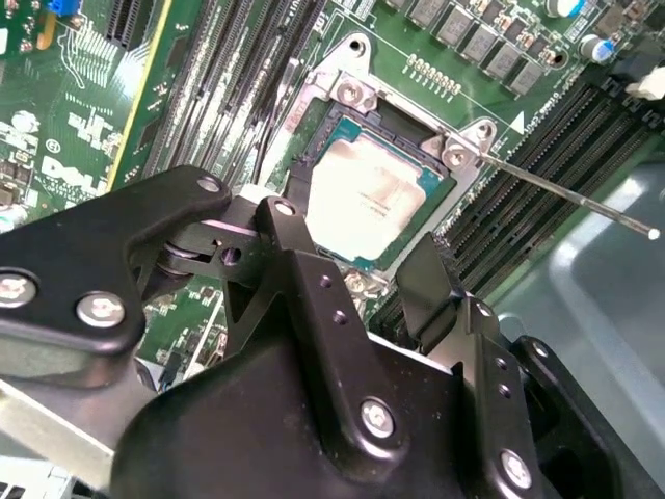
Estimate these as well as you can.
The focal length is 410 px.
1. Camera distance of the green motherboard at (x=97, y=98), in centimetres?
14.7 cm
